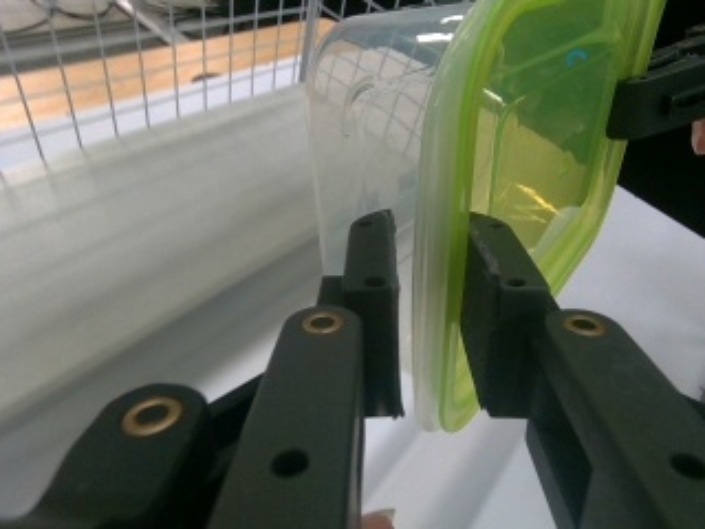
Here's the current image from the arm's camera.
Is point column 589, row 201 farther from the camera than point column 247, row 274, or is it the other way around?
point column 247, row 274
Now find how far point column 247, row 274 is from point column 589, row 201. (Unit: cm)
21.1
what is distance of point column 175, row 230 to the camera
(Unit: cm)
32.1
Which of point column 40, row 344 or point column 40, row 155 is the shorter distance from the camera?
point column 40, row 344
